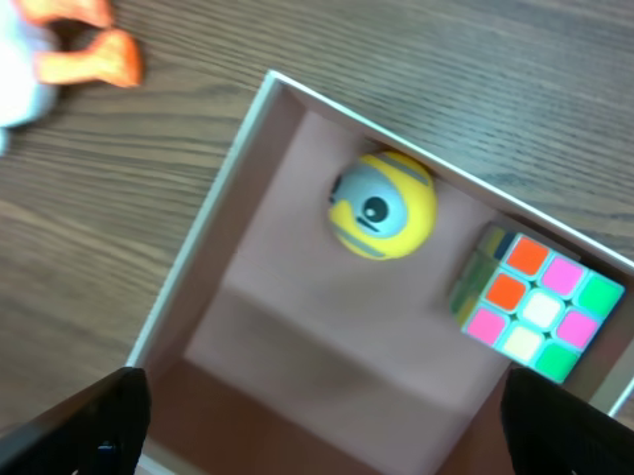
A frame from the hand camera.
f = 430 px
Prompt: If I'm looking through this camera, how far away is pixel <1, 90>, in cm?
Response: Close to 23.5 centimetres.

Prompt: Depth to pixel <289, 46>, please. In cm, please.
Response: Roughly 26.2 centimetres from the viewpoint.

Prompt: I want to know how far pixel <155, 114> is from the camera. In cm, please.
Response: 27.9 centimetres from the camera.

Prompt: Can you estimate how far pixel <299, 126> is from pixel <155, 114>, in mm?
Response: Close to 96 millimetres.

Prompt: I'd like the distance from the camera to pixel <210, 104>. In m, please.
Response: Maybe 0.273 metres.

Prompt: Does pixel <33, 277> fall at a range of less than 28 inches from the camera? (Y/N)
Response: Y.

